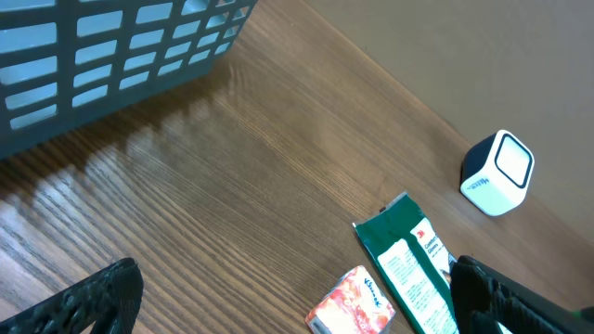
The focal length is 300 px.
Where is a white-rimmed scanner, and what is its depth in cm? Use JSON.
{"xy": [497, 166], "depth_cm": 48.3}
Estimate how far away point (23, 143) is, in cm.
21.7
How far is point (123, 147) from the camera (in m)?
0.26
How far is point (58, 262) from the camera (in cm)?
20.1
